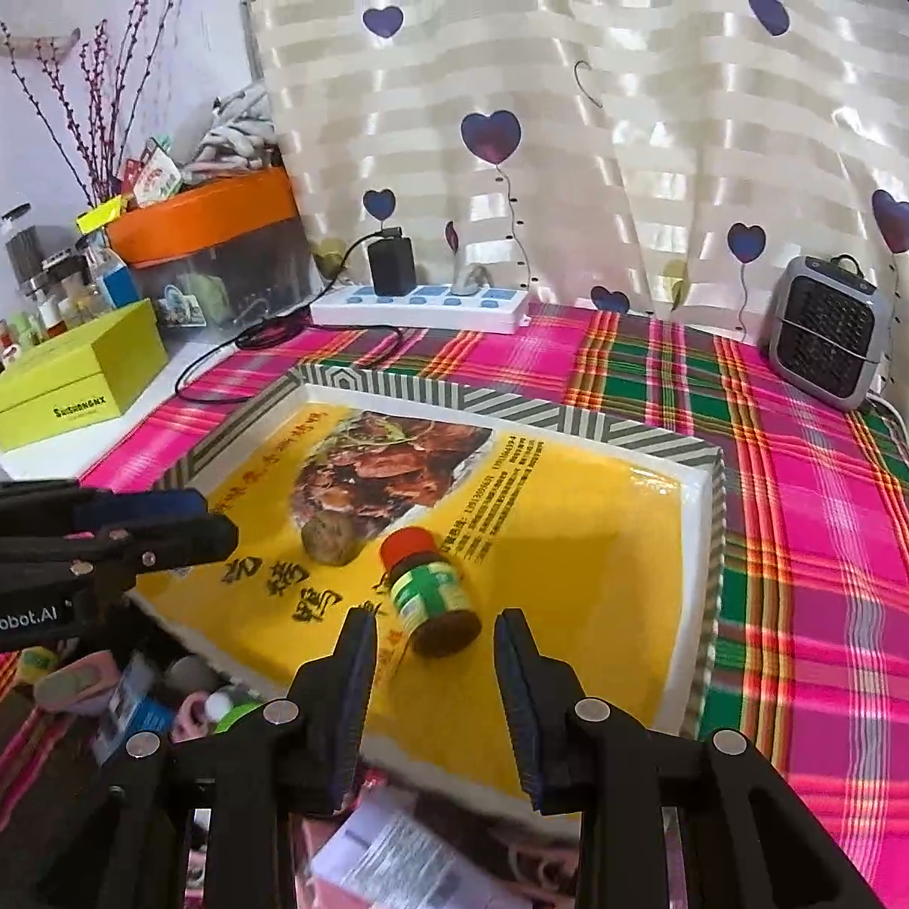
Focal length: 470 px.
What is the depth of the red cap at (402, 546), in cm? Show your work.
True size: about 2.6 cm
Opposite edges: (380, 555), (431, 535)
Size in pixels = sqrt((431 - 380)^2 + (555 - 535)^2) = 55 px
Depth = focal length * true size / size in pixels = 470 * 2.6 / 55 = 22.2 cm
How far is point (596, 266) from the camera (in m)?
0.444
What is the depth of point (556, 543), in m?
0.239
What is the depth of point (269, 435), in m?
0.350
